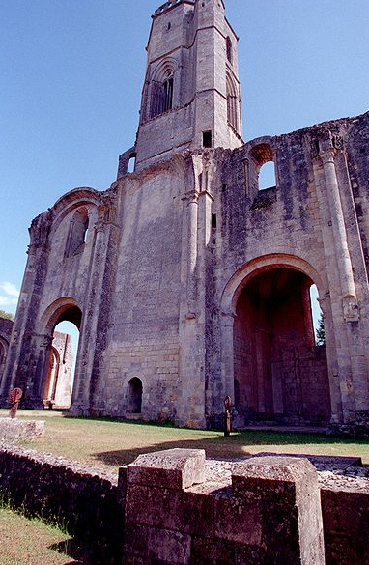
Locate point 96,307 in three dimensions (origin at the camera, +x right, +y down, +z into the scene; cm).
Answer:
(-394, 108, 1641)

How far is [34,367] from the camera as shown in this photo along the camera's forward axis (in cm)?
2013

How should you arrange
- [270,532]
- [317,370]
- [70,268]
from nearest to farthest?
1. [270,532]
2. [317,370]
3. [70,268]

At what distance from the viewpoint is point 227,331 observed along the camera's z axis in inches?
520

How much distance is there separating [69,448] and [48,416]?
29.1ft

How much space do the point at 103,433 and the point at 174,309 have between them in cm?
598

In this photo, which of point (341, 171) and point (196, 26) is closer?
point (341, 171)

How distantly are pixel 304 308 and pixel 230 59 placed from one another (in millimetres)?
17627

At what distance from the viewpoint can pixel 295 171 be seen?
13150mm

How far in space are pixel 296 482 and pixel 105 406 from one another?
46.9 ft

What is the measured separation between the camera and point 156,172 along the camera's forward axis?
17441mm

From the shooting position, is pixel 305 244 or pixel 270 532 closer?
pixel 270 532

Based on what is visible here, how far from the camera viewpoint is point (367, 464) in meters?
5.40

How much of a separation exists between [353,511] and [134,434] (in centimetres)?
759

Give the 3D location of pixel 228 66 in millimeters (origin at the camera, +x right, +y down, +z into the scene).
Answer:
(2901, -14351, 22563)

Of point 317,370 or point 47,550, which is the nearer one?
point 47,550

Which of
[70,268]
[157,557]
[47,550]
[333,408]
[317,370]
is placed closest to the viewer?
[157,557]

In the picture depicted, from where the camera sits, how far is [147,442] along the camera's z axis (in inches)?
299

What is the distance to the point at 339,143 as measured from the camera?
1196 cm

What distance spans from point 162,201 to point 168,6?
19039 mm

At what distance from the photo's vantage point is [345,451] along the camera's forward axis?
22.5 ft

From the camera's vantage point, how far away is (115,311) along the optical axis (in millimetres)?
16452

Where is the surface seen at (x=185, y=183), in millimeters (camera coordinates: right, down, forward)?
(68, -4278, 15028)
